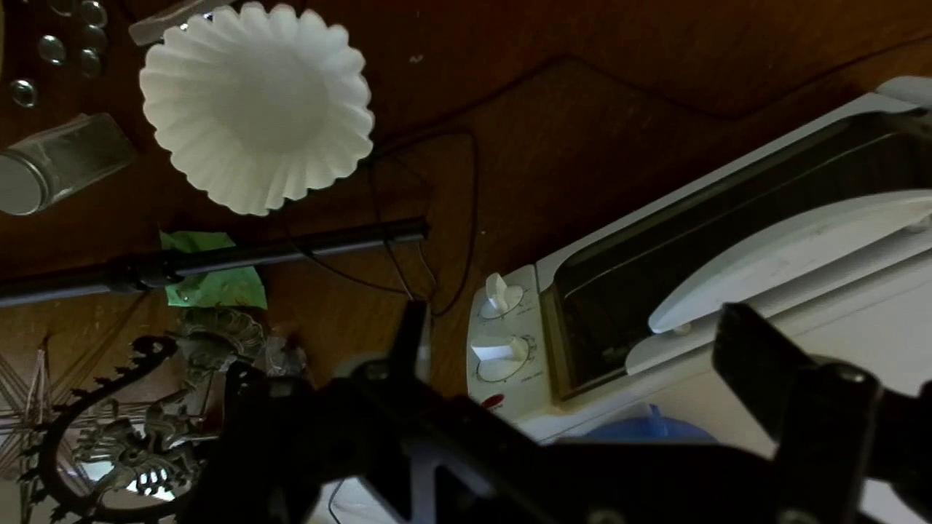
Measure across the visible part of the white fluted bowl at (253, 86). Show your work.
Real span ≈ 15.8 cm
Edges: (161, 146), (361, 55)
Span in the image = √((361 − 161)² + (146 − 55)²) = 220 px
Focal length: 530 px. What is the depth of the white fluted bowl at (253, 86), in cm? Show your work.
Depth = focal length × real span / span in the image = 530 × 15.8 / 220 = 38.1 cm
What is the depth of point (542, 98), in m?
0.42
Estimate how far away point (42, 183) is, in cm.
35.8
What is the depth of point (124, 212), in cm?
47.9
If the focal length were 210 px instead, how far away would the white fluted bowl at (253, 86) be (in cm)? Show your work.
Depth = focal length × real span / span in the image = 210 × 15.8 / 220 = 15.1 cm
